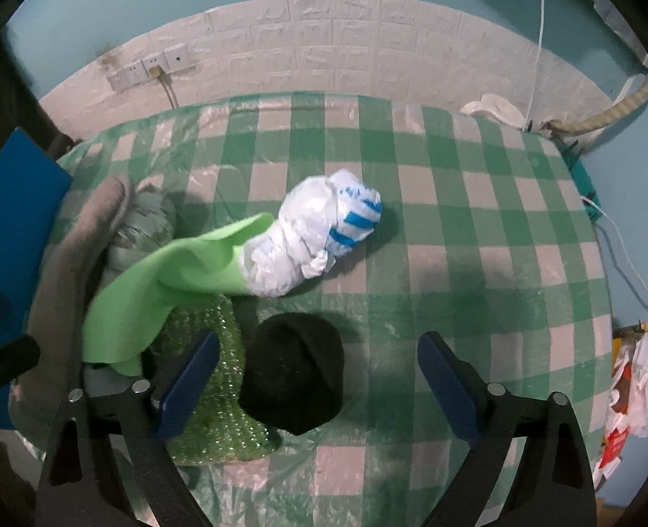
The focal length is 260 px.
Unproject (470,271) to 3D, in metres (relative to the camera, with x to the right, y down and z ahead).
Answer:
(0.106, 0.006, 0.168)

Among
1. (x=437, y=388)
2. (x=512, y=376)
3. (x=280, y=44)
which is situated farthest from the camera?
(x=280, y=44)

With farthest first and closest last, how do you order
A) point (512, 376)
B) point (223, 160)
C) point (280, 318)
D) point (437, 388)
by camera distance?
point (223, 160) → point (512, 376) → point (280, 318) → point (437, 388)

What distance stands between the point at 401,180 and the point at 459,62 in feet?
1.87

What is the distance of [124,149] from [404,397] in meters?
0.34

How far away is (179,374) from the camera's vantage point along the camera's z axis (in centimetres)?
7.2

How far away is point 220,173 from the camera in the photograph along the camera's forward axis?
19.7 centimetres

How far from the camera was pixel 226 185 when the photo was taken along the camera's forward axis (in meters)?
0.19

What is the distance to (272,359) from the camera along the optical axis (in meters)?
0.10

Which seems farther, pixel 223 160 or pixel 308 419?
pixel 223 160

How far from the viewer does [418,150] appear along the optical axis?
19.7 cm

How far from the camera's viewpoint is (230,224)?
18.5 centimetres

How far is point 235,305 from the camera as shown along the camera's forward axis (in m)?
0.17

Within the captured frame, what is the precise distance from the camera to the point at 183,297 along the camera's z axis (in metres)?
0.15

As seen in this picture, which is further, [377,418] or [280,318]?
[377,418]

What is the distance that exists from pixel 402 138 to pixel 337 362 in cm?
18.4

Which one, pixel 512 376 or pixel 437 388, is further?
pixel 512 376

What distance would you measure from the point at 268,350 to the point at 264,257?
2.18 inches

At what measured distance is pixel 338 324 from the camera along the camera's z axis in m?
0.16

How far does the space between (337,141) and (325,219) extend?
103 mm

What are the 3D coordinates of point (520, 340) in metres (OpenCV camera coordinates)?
(0.144, 0.056, 0.145)

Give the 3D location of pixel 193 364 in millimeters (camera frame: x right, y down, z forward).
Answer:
(-47, 37, 81)

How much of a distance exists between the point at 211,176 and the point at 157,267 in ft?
0.33
